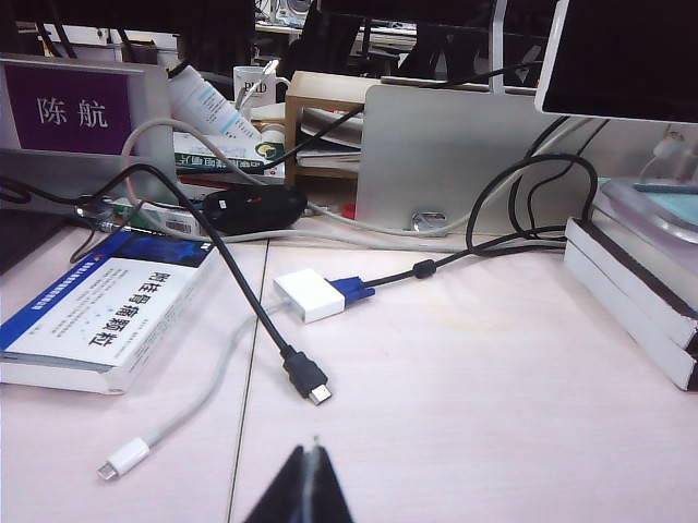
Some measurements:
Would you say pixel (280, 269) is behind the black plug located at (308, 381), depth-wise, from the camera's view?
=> Yes
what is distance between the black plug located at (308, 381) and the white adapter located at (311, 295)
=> 4.0 inches
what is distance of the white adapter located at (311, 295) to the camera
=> 16.5 inches
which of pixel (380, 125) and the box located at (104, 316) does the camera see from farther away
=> Pixel (380, 125)
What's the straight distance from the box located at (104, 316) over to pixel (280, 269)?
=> 6.6 inches
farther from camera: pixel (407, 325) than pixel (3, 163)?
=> No
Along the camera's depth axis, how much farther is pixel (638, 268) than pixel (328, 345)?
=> 2.3 inches
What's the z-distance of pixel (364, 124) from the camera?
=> 20.8 inches
